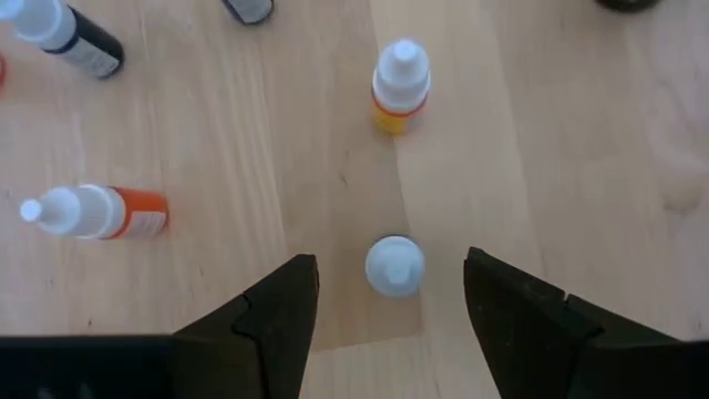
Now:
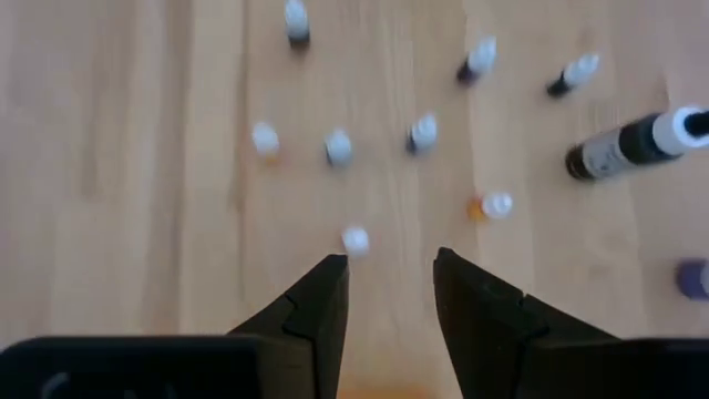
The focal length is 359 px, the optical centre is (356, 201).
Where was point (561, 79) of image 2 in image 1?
out of view
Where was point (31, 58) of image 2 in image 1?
out of view
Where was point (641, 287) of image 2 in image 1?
out of view
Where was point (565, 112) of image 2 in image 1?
out of view
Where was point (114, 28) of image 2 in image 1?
out of view
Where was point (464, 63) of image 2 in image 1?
out of view
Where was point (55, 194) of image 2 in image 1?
out of view
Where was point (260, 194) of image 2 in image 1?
out of view
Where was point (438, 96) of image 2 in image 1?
out of view
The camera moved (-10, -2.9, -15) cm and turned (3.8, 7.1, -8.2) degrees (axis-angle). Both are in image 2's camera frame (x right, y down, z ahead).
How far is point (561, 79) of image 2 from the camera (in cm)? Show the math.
Same point in image 1: out of view, so can't triangulate
Estimated depth: about 30.2 cm
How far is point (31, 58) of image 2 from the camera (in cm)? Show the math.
Same point in image 1: out of view, so can't triangulate
Estimated depth: about 28.3 cm
